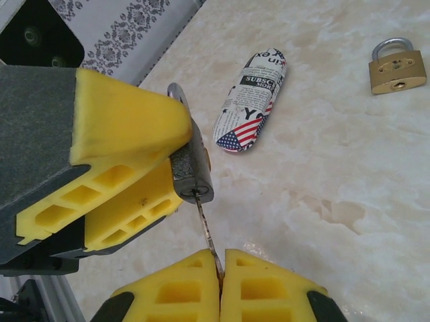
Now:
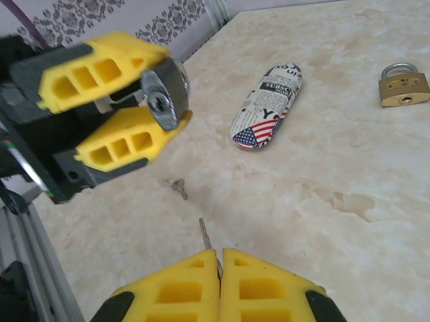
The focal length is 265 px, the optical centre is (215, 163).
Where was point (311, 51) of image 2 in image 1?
[296, 28]
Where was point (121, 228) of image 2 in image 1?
hidden
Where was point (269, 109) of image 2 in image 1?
[251, 108]
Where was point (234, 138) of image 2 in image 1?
[218, 143]
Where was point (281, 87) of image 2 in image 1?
[262, 80]
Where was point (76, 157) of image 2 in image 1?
moved
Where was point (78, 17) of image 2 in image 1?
hidden
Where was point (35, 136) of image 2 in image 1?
moved
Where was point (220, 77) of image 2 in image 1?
[203, 66]
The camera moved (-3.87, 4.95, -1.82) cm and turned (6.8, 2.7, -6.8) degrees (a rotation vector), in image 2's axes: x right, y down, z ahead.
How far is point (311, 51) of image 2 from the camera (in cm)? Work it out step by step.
In image 1: (296, 28)
Lens distortion: small
With the camera's turn undone = (296, 28) rotated by (-6.8, -2.7, 6.8) degrees = (292, 76)
Disparity in y = 76 − 51 = 25 px
Pixels from centre = 76 − 163 = -87 px
Depth = (focal length × move down − pixels from centre × move ahead) / disparity = (265 × 4.95 − (-87) × (-1.82)) / 25 = (1311.75 − 158.34) / 25 = 1153.41 / 25 = 46.1 cm
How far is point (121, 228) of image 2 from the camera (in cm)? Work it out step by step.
In image 1: hidden, so can't triangulate
Depth ≈ 37.9 cm
